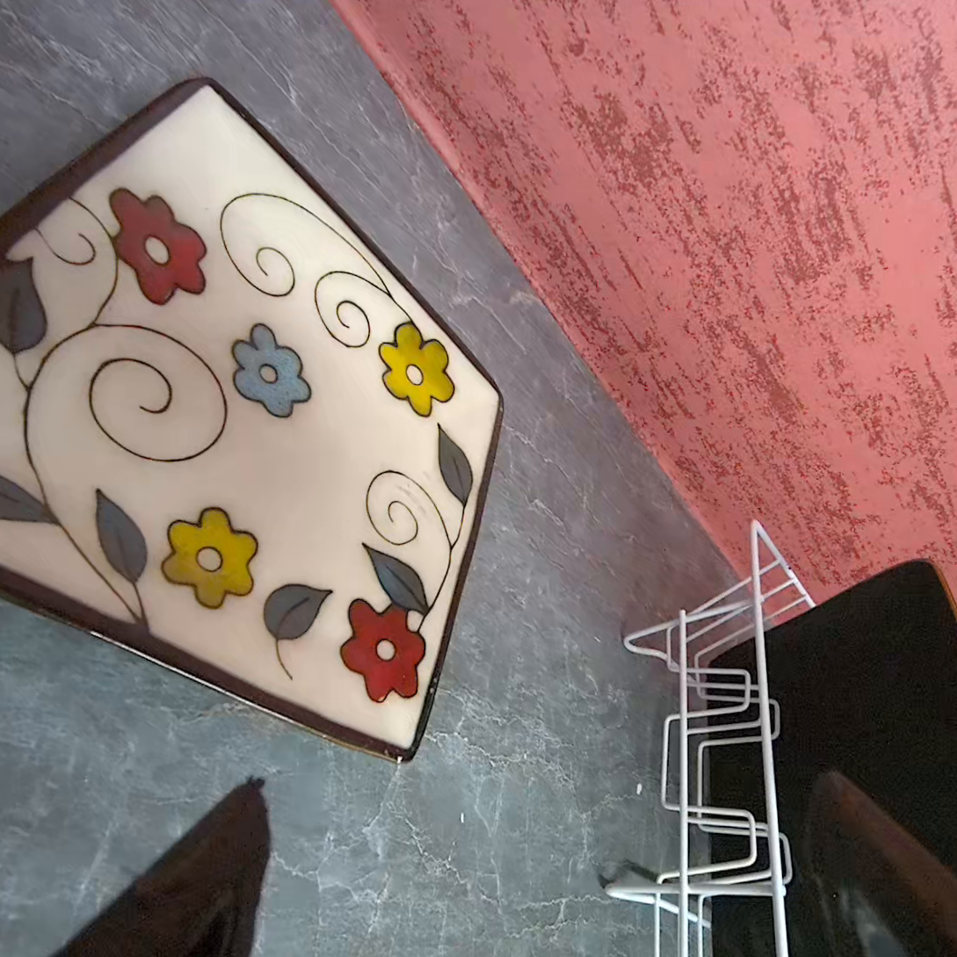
[request] For alignment with the flowered square plate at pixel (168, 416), how much vertical motion in the tool frame does the gripper need?
[reply] 0.3 inches up.
[request] How far ahead of your fingertips is the flowered square plate, counting only the way the gripper faces?
[reply] 5.7 inches.
[request] Which side would I find the flowered square plate on relative to my fingers, left or right?
[reply] Left.
